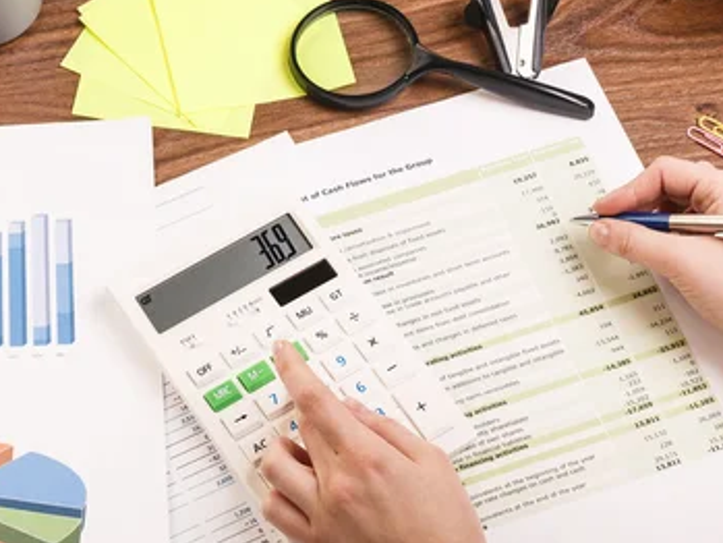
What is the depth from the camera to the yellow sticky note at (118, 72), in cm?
95.5
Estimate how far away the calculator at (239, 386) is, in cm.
87.7
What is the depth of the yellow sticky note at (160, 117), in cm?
94.7
